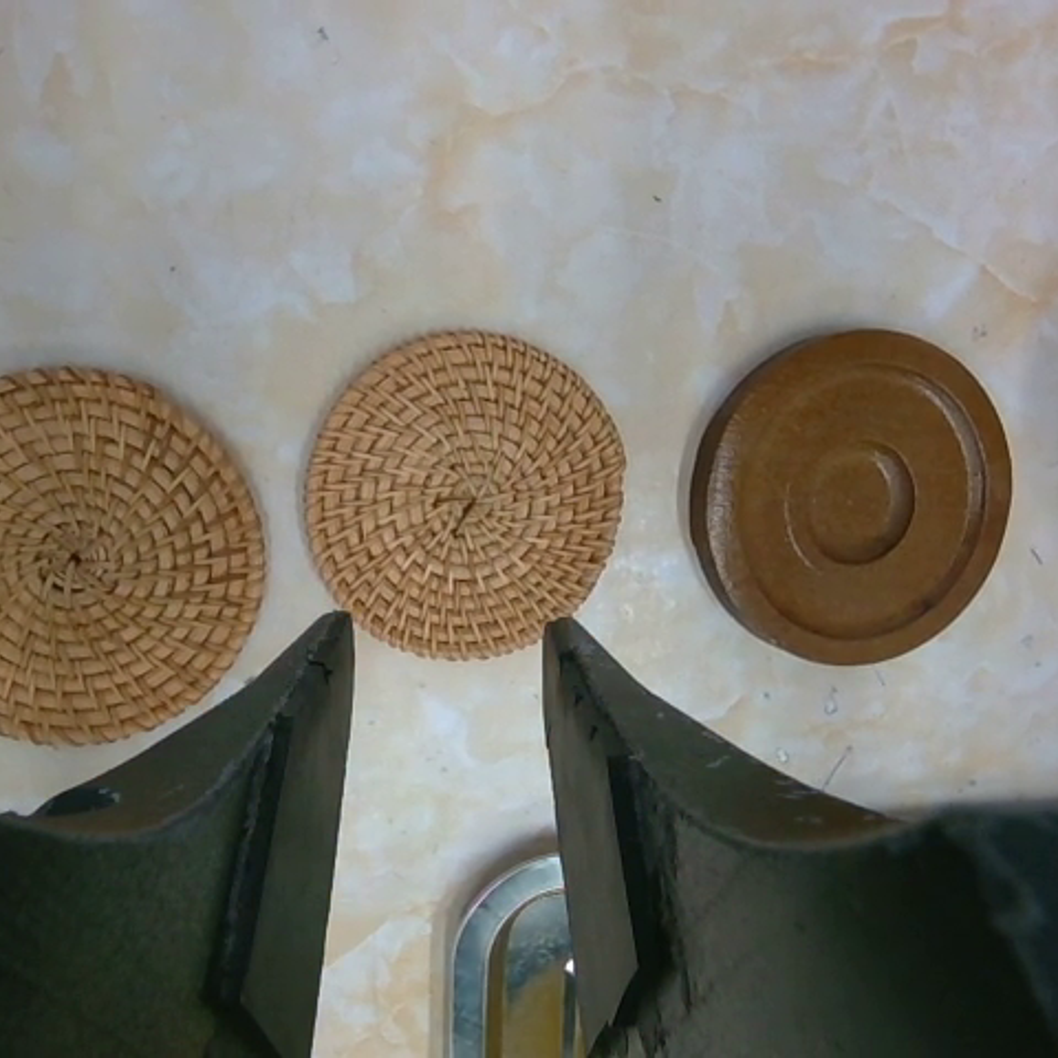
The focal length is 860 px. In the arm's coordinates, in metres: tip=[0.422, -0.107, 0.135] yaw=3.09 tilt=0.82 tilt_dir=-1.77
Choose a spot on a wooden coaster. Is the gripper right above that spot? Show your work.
Wooden coaster: at (851, 479)
Going straight down, the gripper lands at: (396, 571)
Offset right in the picture ≈ 0.150 m
Offset up in the picture ≈ 0.027 m
Picture right, in the arm's axes = (cos(yaw), sin(yaw)) = (cos(3.09), sin(3.09)) = (-0.999, 0.052)
Picture up, in the arm's axes = (-sin(yaw), cos(yaw)) = (-0.052, -0.999)
Move = offset right · picture right + offset up · picture up = 0.150 · (-0.999, 0.052) + 0.027 · (-0.052, -0.999) = (-0.151, -0.019) m
Target = tip + move = (0.422, -0.107) + (-0.151, -0.019) = (0.271, -0.126) m
Distance to move = √((-0.151)² + (-0.019)²) = 0.152 m
Lined up (within 0.02 m)? 0.152 ≥ 0.02, so no
